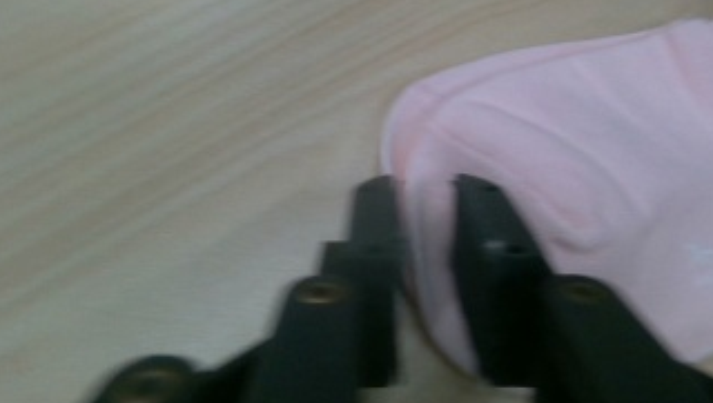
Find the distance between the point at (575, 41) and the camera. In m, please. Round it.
Along the camera's viewing axis, the point at (575, 41) is 0.14 m out.
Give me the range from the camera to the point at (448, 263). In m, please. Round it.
Seen from the camera, the point at (448, 263) lies at a depth of 0.10 m.
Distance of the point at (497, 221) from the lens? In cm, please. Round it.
Along the camera's viewing axis, the point at (497, 221) is 8 cm out.
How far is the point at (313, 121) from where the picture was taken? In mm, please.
The distance from the camera to the point at (313, 121) is 126 mm.
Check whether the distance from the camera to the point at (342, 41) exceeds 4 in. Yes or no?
Yes.
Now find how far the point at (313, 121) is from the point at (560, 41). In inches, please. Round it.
The 3D distance between the point at (560, 41) and the point at (313, 121) comes to 3 in.
